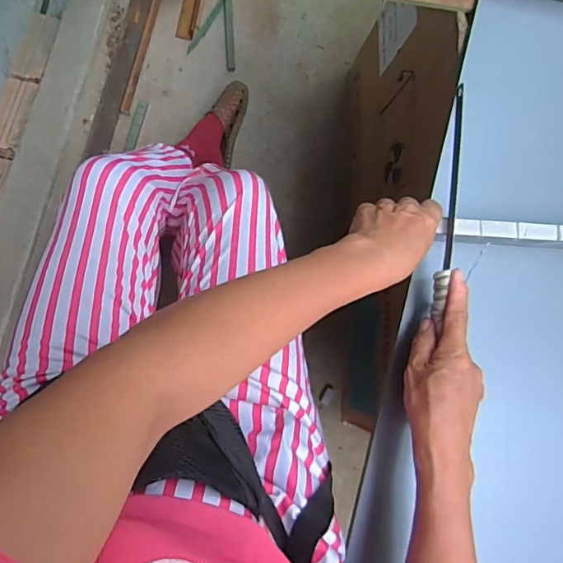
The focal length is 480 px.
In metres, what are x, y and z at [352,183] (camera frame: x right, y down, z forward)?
(0.160, -0.228, 1.100)

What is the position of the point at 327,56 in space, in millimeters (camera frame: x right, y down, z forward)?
(114, -571, 1179)

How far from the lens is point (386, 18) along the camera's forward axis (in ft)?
3.08

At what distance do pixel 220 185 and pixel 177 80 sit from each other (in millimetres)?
638

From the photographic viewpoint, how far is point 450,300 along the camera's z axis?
0.44 m

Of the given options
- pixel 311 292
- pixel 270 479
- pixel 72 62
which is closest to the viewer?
pixel 311 292

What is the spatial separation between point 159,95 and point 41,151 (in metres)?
0.30

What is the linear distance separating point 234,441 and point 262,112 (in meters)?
0.87

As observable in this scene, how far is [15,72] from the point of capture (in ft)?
3.38

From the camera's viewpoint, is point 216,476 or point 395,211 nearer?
point 216,476

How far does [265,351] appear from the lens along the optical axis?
318mm

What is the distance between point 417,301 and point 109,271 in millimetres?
325

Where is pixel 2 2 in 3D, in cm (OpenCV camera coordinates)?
(-80.0, -79.9, 122.9)

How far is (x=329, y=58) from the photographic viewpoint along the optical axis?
1177 millimetres

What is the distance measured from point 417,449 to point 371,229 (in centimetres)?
18.1

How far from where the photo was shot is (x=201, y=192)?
0.60 m

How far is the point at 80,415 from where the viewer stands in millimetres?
210

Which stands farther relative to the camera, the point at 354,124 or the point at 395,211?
the point at 354,124

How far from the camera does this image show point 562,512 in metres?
0.56

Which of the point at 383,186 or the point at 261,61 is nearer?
the point at 383,186

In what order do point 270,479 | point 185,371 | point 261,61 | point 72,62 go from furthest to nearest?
1. point 261,61
2. point 72,62
3. point 270,479
4. point 185,371

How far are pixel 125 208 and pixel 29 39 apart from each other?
80.9cm

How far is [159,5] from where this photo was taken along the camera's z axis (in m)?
1.11
